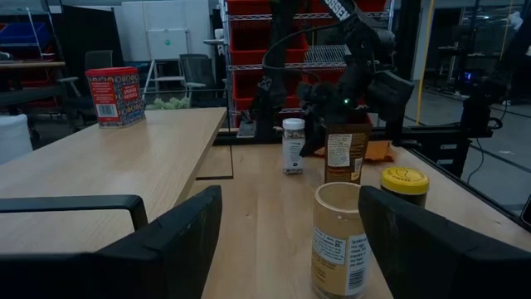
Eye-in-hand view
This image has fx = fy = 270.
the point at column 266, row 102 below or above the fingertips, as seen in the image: above
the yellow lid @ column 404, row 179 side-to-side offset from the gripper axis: 5.5 inches right
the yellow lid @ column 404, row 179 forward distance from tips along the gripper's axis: 6.6 inches
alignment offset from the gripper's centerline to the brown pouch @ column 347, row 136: 4.9 inches right, 3.0 inches down
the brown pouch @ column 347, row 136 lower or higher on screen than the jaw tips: higher
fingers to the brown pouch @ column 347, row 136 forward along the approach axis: 13.5 inches
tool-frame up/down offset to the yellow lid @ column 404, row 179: 2.9 inches down
